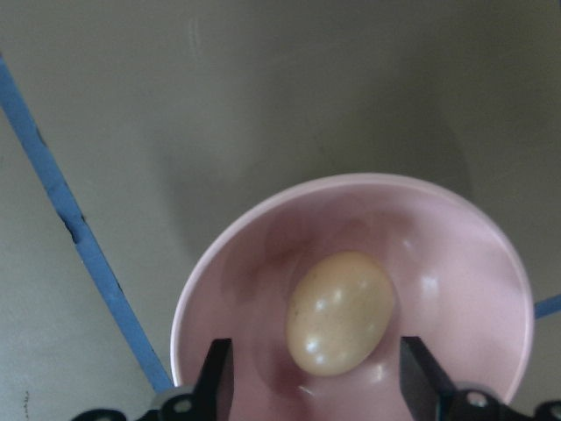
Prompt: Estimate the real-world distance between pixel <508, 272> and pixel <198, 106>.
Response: 5.5 in.

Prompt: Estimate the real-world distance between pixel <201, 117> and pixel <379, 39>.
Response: 3.3 in.

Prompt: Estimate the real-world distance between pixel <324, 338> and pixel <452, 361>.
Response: 2.3 in.

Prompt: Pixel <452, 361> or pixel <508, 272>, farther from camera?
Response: Pixel <452, 361>.

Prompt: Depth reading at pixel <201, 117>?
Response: 6.9 in.

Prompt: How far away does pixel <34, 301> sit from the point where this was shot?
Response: 7.6 in.

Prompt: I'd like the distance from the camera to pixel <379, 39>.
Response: 6.8 in.

